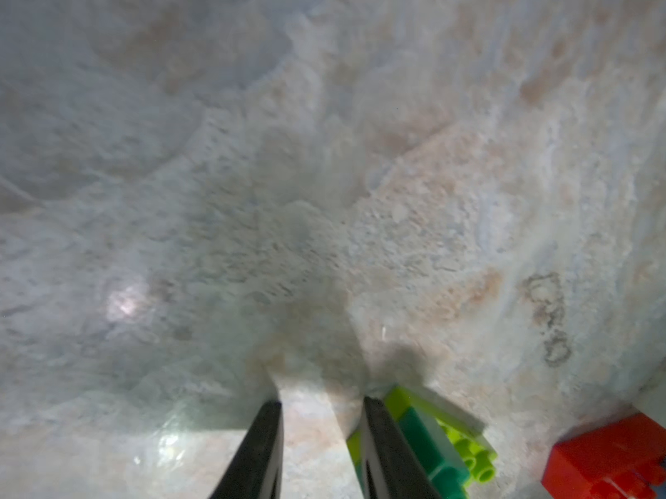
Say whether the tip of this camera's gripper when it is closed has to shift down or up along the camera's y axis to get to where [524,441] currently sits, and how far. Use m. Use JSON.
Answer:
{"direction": "down", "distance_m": 0.040}

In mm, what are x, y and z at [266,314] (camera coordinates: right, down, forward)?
(-20, 18, 82)

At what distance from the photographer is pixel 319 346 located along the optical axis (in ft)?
0.297

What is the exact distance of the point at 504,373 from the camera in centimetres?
12.2

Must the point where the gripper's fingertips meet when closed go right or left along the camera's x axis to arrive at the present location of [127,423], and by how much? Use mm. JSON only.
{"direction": "left", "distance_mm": 58}

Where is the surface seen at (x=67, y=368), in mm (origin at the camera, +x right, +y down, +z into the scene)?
(-71, 30, 71)

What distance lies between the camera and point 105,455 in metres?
0.082

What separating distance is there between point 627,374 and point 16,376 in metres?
0.248

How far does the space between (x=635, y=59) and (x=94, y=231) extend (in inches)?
6.14

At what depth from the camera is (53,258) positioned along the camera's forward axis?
0.062 m

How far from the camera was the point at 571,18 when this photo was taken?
0.079 metres

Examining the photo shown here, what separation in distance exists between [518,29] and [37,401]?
0.158m

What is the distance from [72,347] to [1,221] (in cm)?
3.2

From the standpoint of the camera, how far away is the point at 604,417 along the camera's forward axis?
0.159m

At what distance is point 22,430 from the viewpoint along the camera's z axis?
73 millimetres

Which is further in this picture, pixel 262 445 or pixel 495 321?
pixel 495 321

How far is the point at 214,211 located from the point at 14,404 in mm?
73

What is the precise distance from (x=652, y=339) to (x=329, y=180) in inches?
7.17

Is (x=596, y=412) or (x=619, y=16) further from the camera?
(x=596, y=412)

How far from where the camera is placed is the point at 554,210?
0.099m

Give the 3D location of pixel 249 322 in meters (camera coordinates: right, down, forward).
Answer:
(-0.025, 0.020, 0.081)

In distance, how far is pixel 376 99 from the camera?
0.071 meters

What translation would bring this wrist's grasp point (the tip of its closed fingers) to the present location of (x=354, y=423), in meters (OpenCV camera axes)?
(0.012, 0.011, 0.013)

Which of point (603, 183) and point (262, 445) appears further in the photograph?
point (603, 183)

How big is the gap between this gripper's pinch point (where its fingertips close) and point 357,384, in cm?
1.6

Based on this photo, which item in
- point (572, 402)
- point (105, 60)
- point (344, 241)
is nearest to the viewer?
point (105, 60)

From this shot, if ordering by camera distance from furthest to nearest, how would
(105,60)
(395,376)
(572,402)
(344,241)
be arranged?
(572,402) > (395,376) > (344,241) > (105,60)
